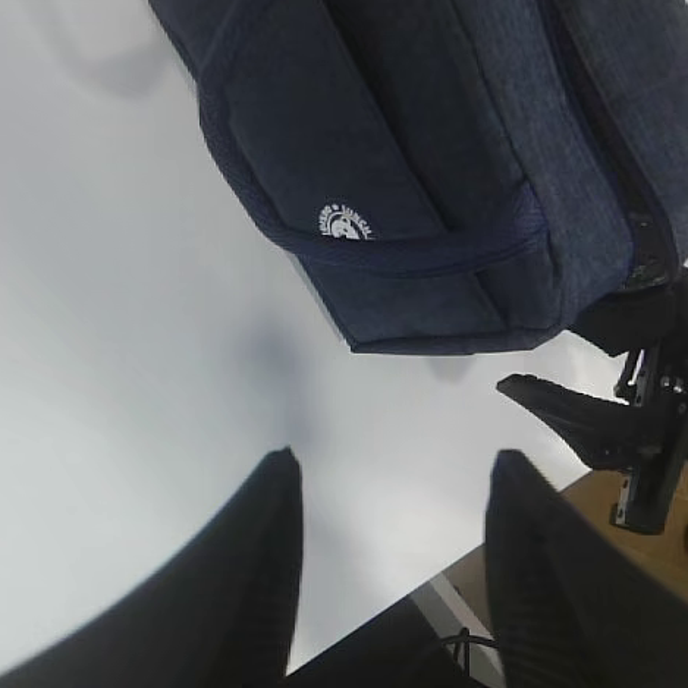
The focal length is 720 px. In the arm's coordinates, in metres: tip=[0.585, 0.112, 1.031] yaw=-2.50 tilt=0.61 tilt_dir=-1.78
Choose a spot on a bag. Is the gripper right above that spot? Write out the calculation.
Bag: pixel (476, 159)
Spot straight below the gripper: (133, 390)
Offset right in the picture ≈ 0.085 m
Offset up in the picture ≈ 0.091 m
Picture right, in the arm's axes = (cos(yaw), sin(yaw)) = (cos(-2.50), sin(-2.50)) = (-0.801, -0.598)
Picture up, in the arm's axes = (-sin(yaw), cos(yaw)) = (0.598, -0.801)
Move = offset right × picture right + offset up × picture up = 0.085 × (-0.801, -0.598) + 0.091 × (0.598, -0.801) = (-0.014, -0.124) m
Target = tip + move = (0.585, 0.112) + (-0.014, -0.124) = (0.571, -0.012) m
Distance to move = √((-0.014)² + (-0.124)²) = 0.125 m
Lined up (within 0.02 m)? 0.125 ≥ 0.02, so no
